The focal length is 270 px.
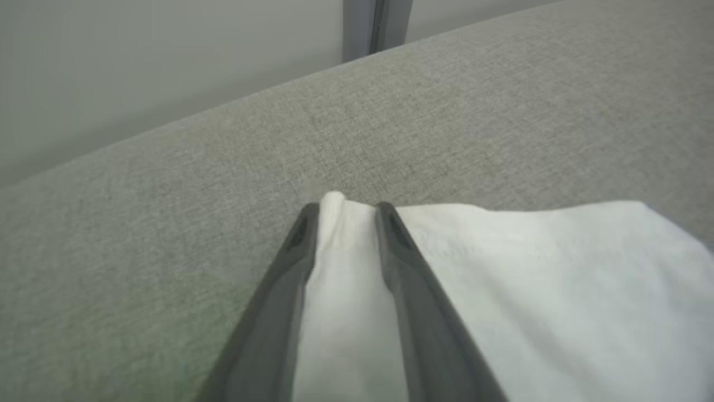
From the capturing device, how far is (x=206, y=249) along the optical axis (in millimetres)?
90

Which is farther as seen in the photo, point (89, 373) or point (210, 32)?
point (210, 32)

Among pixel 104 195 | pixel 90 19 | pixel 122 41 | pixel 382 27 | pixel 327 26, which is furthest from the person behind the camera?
pixel 382 27

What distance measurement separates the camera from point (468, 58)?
0.14 metres

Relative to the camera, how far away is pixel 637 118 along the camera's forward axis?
0.12 meters

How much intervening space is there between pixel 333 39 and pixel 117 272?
0.39 meters

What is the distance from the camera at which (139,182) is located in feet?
0.34

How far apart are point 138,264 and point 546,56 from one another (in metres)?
0.20

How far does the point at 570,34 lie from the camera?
0.472ft

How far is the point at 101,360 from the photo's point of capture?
0.07m

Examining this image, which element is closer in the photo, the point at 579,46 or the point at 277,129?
the point at 277,129

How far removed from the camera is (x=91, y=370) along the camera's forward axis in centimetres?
7.3

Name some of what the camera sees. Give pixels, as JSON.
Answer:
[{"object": "garment sleeve", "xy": [530, 268]}]

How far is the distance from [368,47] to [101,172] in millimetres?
397

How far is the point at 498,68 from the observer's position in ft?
0.43

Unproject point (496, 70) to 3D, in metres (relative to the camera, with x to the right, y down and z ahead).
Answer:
(0.068, -0.062, 0.132)

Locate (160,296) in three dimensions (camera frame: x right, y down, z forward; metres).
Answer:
(-0.061, 0.031, 0.082)

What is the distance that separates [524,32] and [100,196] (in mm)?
214
